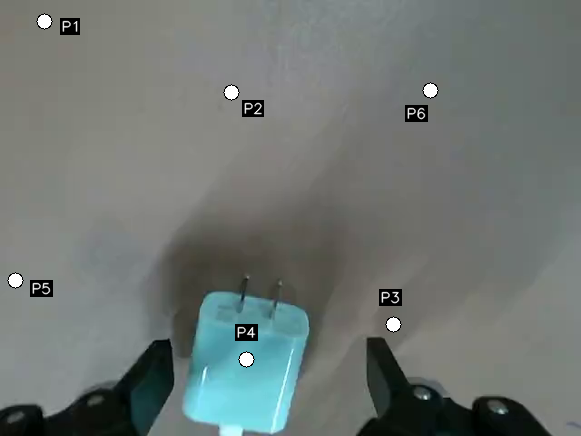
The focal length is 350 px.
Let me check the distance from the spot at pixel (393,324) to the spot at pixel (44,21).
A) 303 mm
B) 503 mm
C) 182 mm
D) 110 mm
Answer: C) 182 mm
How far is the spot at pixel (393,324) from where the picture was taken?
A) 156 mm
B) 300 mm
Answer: A) 156 mm
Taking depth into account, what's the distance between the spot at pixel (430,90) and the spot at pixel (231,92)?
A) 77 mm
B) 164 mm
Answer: A) 77 mm
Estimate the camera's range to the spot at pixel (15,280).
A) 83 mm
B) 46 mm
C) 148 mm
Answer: C) 148 mm
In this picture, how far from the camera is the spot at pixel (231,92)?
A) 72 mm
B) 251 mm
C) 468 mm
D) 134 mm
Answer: D) 134 mm
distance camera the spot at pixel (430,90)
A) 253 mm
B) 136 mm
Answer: B) 136 mm
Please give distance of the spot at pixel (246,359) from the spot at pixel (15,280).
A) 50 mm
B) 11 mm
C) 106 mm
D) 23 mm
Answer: C) 106 mm
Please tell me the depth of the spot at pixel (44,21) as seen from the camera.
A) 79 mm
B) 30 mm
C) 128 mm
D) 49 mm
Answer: C) 128 mm
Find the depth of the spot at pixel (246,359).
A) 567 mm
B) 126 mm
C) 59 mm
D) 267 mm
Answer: B) 126 mm
